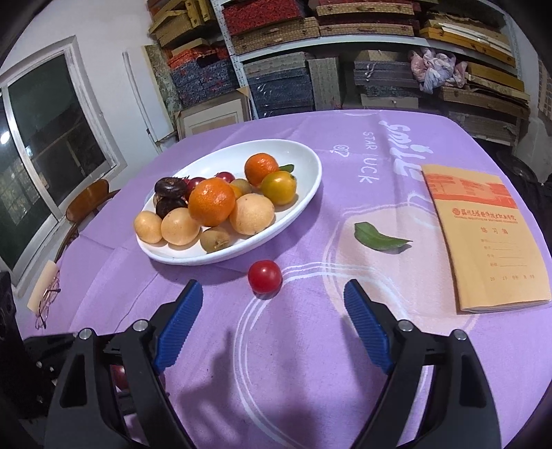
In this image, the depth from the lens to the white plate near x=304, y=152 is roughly 27 cm.
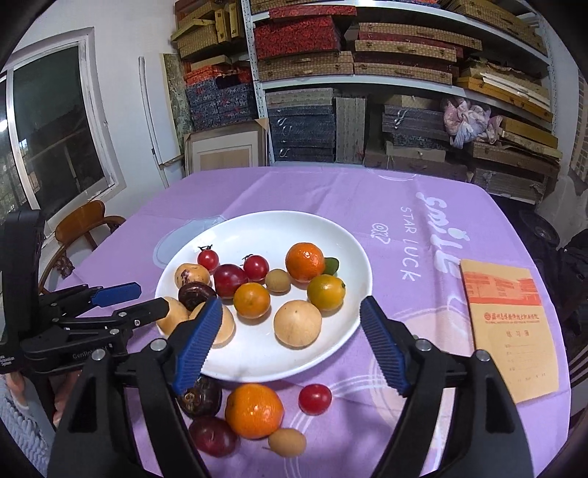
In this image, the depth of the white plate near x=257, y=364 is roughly 19 cm.
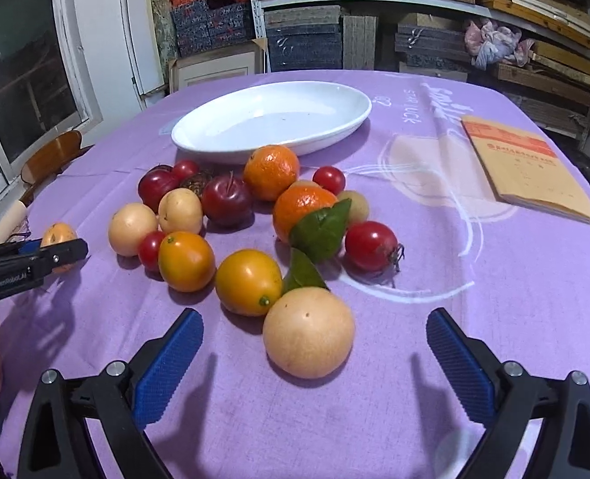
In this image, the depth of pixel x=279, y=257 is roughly 19 cm.
